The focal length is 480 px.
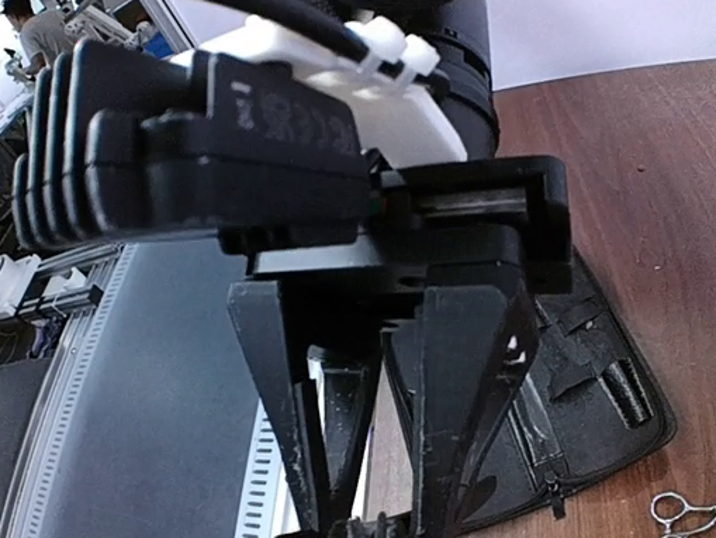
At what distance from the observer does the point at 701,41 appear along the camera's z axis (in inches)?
22.81

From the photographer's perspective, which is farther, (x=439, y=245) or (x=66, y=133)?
(x=439, y=245)

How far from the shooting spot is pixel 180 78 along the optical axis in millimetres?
57

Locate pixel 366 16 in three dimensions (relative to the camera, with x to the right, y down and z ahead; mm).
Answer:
(2, -78, 134)

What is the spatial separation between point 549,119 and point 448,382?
23.16 inches

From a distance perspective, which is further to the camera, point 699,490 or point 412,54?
point 699,490

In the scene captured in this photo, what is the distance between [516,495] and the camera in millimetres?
329

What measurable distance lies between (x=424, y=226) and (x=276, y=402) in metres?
0.059

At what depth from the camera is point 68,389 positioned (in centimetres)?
62.1

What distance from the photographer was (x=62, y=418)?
1.931ft

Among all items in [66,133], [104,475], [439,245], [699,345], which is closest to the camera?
[66,133]

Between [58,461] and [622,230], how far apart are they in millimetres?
768

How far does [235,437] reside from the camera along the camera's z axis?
18.32 inches

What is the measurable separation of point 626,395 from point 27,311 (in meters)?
0.970

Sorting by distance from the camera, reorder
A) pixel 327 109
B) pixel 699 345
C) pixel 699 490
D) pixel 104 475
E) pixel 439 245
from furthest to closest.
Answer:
pixel 104 475, pixel 699 345, pixel 699 490, pixel 439 245, pixel 327 109

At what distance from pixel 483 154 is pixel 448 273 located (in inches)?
2.00

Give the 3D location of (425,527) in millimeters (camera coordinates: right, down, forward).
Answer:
(16, 62, 103)

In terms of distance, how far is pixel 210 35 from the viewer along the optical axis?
2.254 ft

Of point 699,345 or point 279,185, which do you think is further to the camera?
point 699,345

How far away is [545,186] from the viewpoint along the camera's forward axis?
102 mm

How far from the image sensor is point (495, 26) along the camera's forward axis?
24.70 inches

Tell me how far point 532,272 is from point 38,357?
3.003 ft

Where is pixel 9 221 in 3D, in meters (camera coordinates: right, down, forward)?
(-2.470, -0.354, 2.751)
